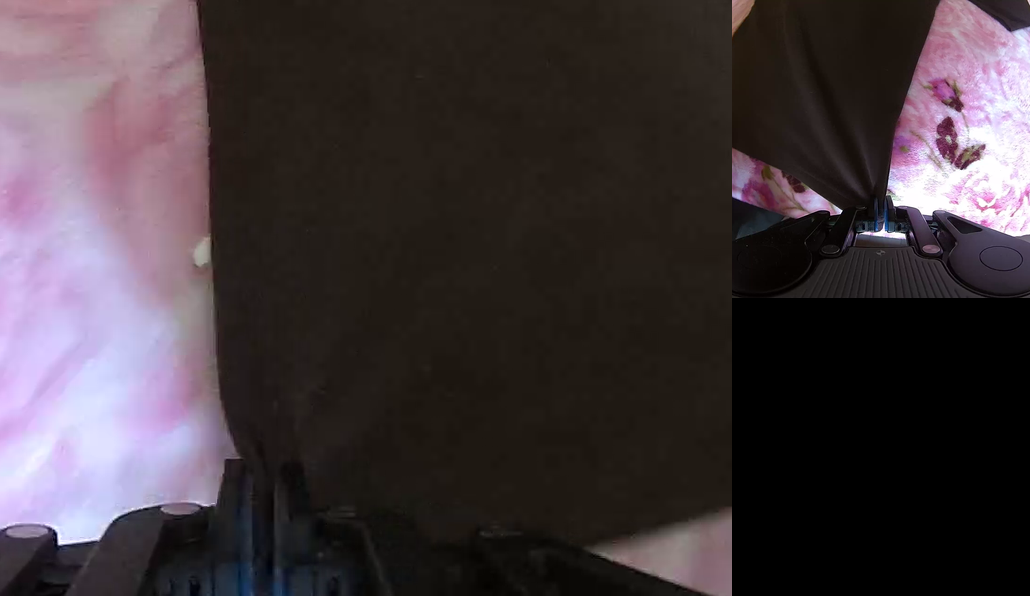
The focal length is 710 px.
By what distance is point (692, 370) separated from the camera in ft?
0.711

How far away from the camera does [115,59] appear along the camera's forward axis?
18.3 centimetres

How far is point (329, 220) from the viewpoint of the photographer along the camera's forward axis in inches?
7.60

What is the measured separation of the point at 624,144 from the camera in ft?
0.748

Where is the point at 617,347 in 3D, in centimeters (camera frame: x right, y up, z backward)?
(7.9, -1.4, -21.1)

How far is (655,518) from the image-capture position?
0.205 meters

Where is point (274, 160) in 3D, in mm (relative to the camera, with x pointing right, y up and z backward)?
(-25, 38, -191)

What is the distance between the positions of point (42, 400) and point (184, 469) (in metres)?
0.041

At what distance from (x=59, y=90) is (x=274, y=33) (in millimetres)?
64

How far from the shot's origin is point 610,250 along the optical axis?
0.218 metres

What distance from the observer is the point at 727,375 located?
0.220 meters

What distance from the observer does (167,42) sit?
0.188m

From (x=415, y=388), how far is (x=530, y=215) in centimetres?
6.4

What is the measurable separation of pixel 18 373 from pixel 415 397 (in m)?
0.106

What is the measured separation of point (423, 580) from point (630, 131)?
0.194 metres

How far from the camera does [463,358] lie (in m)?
0.199

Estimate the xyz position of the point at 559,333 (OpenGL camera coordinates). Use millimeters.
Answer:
(58, -10, -207)

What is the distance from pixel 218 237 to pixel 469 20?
0.365ft
